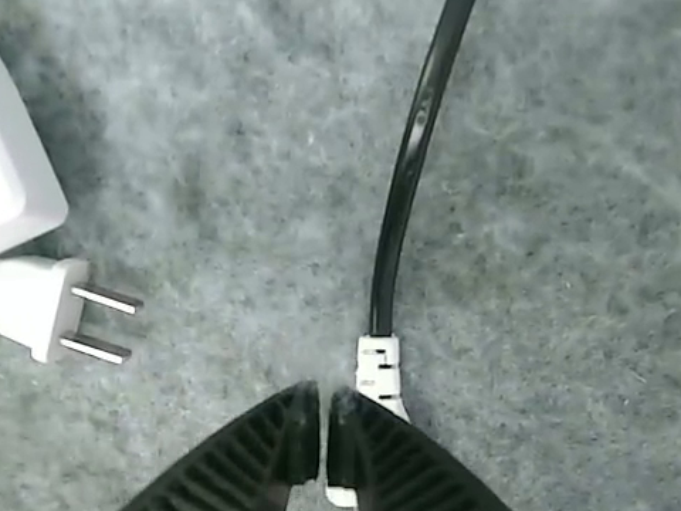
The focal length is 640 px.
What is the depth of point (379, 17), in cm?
13.8
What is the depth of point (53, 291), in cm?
13.9
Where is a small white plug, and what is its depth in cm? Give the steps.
Location: (29, 297)
Edges: (22, 343), (23, 257)
Size in the image = sqrt((23 - 22)^2 + (343 - 257)^2) = 86 px
Actual size ≈ 1.9 cm
Depth = focal length * actual size / size in the image = 640 * 1.9 / 86 = 14.1 cm
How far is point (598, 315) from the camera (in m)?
0.151
